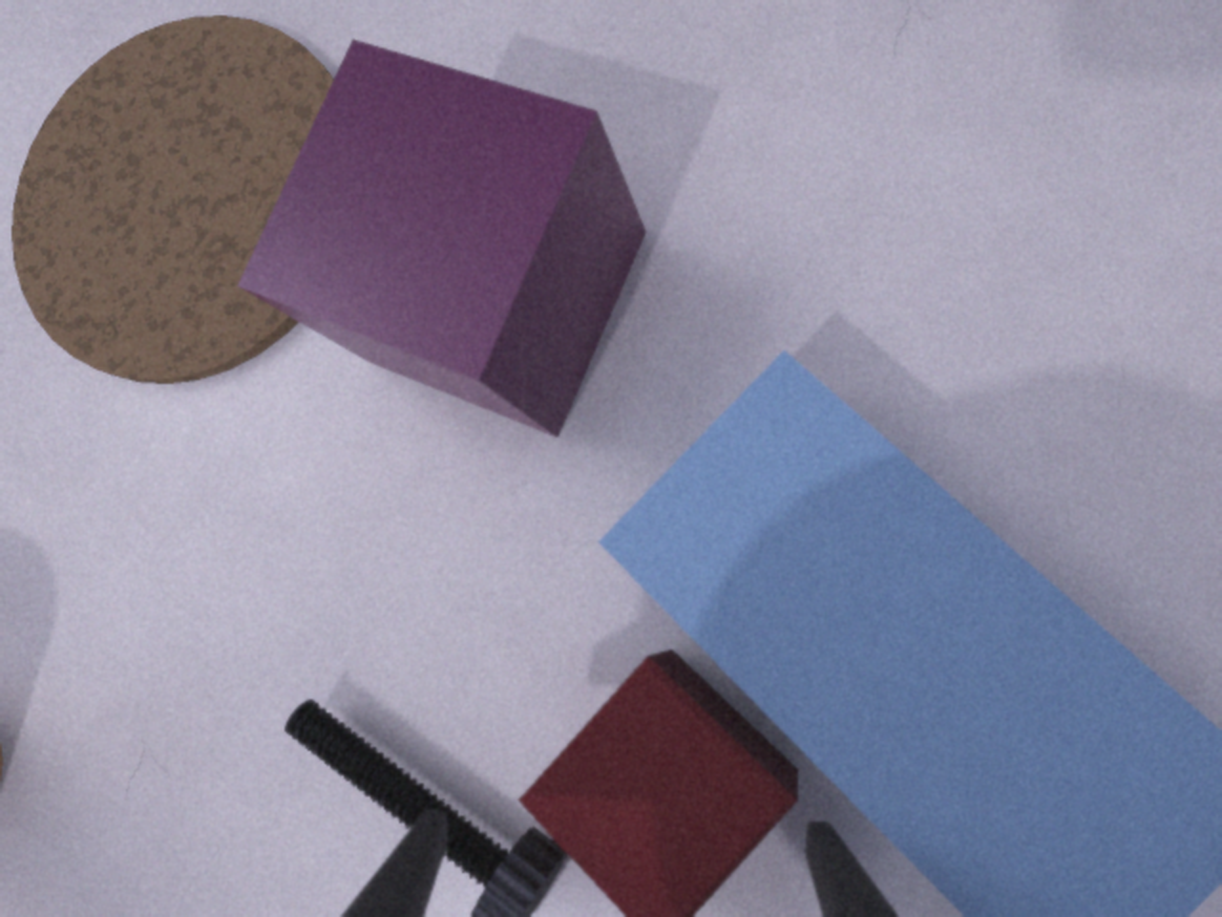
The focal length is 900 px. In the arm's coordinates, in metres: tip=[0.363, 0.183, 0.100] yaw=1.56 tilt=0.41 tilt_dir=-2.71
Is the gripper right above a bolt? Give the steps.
Bolt: pixel (409, 799)
Going straight down, the gripper lands at: (636, 819)
Error right in the image: about -0.045 m
Error up in the image: about -0.003 m
Image right, in the arm's axes = (cos(yaw), sin(yaw)) = (cos(1.56), sin(1.56)) = (0.011, 1.000)
Image up, in the arm's axes = (-sin(yaw), cos(yaw)) = (-1.000, 0.011)
Move = error right * image right + error up * image up = -0.045 * (0.011, 1.000) + (-0.003) * (-1.000, 0.011) = (0.003, -0.045) m
Goal = tip + move = (0.363, 0.183) + (0.003, -0.045) = (0.366, 0.138) m
Length of the move = sqrt(0.003^2 + (-0.045)^2) = 0.045 m
Lined up (within 0.02 m)? 0.045 >= 0.02, so no
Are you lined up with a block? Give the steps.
Block: pixel (663, 791)
Going straight down, the gripper lands at: (636, 819)
Error right in the image: about 0.004 m
Error up in the image: about 0.004 m
Image right, in the arm's axes = (cos(yaw), sin(yaw)) = (cos(1.56), sin(1.56)) = (0.011, 1.000)
Image up, in the arm's axes = (-sin(yaw), cos(yaw)) = (-1.000, 0.011)
Move = error right * image right + error up * image up = 0.004 * (0.011, 1.000) + 0.004 * (-1.000, 0.011) = (-0.004, 0.004) m
Goal = tip + move = (0.363, 0.183) + (-0.004, 0.004) = (0.359, 0.187) m
Length of the move = sqrt((-0.004)^2 + 0.004^2) = 0.006 m
Lined up (within 0.02 m)? 0.006 < 0.02, so yes
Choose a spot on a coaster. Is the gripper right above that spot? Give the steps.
Coaster: pixel (165, 197)
Going straight down, the gripper lands at: (636, 819)
Error right in the image: about -0.117 m
Error up in the image: about 0.124 m
Image right, in the arm's axes = (cos(yaw), sin(yaw)) = (cos(1.56), sin(1.56)) = (0.011, 1.000)
Image up, in the arm's axes = (-sin(yaw), cos(yaw)) = (-1.000, 0.011)
Move = error right * image right + error up * image up = -0.117 * (0.011, 1.000) + 0.124 * (-1.000, 0.011) = (-0.125, -0.116) m
Goal = tip + move = (0.363, 0.183) + (-0.125, -0.116) = (0.238, 0.067) m
Length of the move = sqrt((-0.125)^2 + (-0.116)^2) = 0.171 m
Lined up (within 0.02 m)? 0.171 >= 0.02, so no
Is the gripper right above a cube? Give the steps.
Cube: pixel (453, 234)
Going straight down, the gripper lands at: (636, 819)
Error right in the image: about -0.028 m
Error up in the image: about 0.091 m
Image right, in the arm's axes = (cos(yaw), sin(yaw)) = (cos(1.56), sin(1.56)) = (0.011, 1.000)
Image up, in the arm's axes = (-sin(yaw), cos(yaw)) = (-1.000, 0.011)
Move = error right * image right + error up * image up = -0.028 * (0.011, 1.000) + 0.091 * (-1.000, 0.011) = (-0.091, -0.027) m
Goal = tip + move = (0.363, 0.183) + (-0.091, -0.027) = (0.272, 0.156) m
Length of the move = sqrt((-0.091)^2 + (-0.027)^2) = 0.095 m
Lined up (within 0.02 m)? 0.095 >= 0.02, so no
